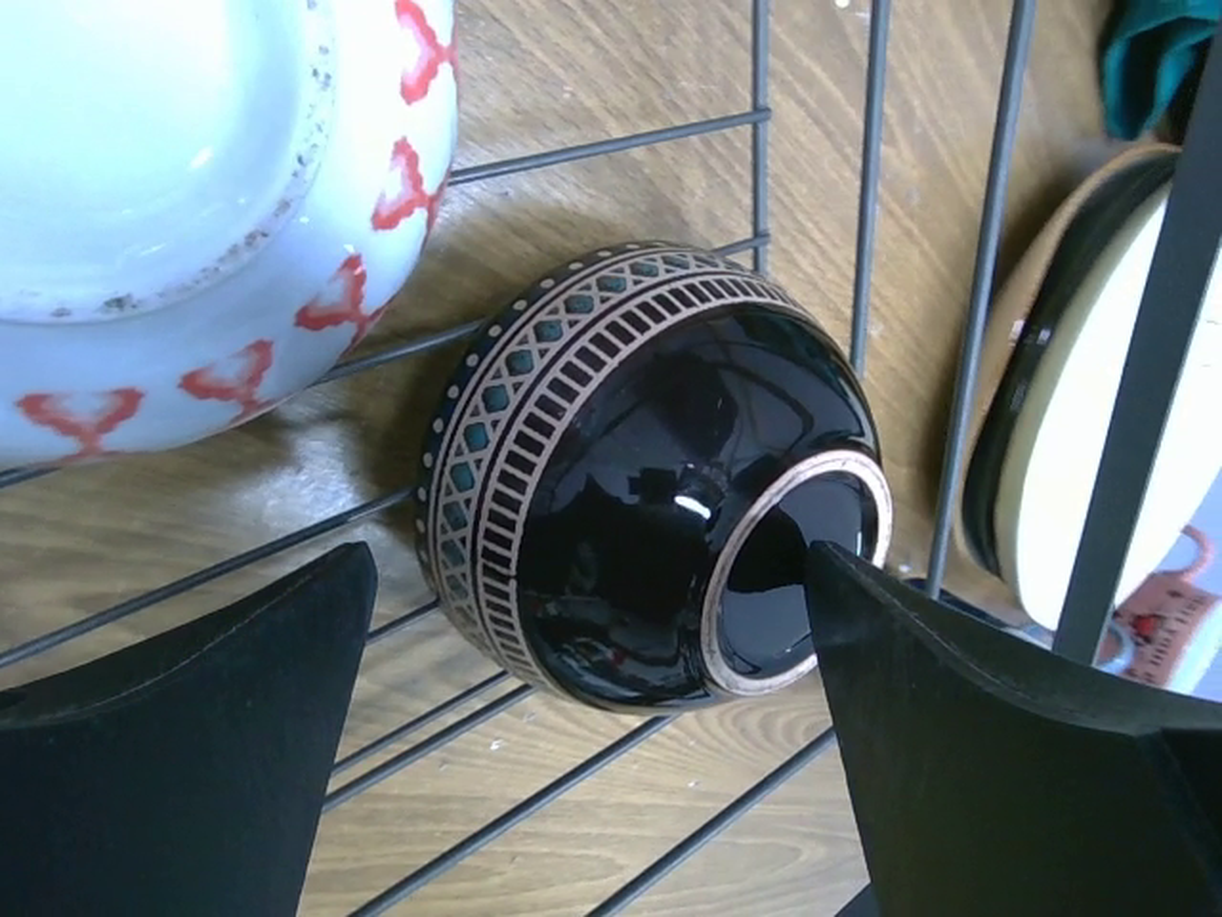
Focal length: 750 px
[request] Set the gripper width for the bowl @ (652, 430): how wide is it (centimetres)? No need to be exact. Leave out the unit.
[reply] 8
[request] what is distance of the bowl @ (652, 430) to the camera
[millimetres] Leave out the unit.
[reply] 131
